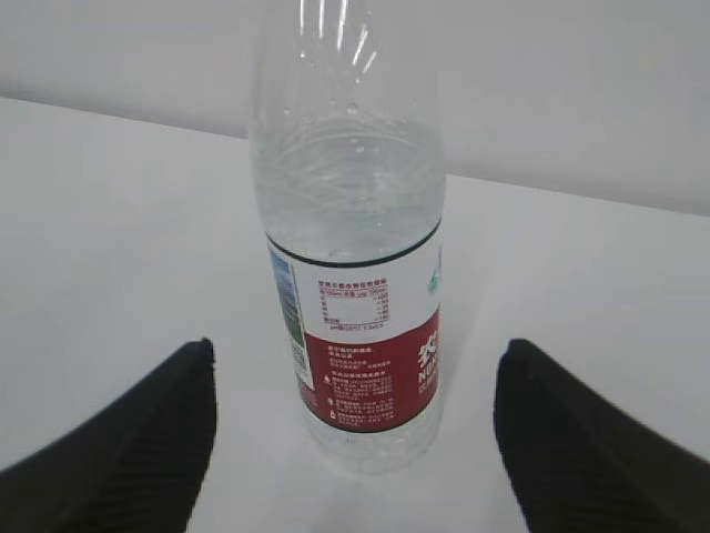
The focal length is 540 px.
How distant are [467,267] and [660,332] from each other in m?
0.115

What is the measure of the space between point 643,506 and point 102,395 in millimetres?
293

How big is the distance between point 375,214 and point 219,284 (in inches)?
8.79

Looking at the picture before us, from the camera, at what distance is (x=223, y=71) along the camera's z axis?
499 millimetres

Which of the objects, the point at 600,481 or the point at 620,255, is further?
the point at 620,255

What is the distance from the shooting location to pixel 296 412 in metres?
0.277

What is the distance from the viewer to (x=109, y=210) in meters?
0.443

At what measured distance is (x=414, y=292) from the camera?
18.5 centimetres

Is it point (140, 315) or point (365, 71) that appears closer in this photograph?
point (140, 315)

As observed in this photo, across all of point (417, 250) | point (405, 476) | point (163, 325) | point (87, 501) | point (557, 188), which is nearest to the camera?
point (87, 501)

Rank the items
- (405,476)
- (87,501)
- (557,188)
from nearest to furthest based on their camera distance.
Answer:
(87,501)
(405,476)
(557,188)

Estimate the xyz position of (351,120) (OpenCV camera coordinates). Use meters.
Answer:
(-0.002, -0.036, 0.155)

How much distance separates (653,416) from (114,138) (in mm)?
510

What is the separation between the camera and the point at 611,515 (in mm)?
73

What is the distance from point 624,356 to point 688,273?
89 millimetres

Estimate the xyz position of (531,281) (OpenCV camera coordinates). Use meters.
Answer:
(0.110, 0.022, 0.344)

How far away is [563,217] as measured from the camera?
395mm

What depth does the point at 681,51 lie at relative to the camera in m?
0.342

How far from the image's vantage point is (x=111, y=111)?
1.950 feet

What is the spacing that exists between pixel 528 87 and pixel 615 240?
124mm

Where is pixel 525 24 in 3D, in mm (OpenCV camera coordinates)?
(113, -149, 369)

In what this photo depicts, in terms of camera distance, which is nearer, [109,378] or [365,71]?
[109,378]

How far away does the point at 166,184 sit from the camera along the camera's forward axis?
467 millimetres
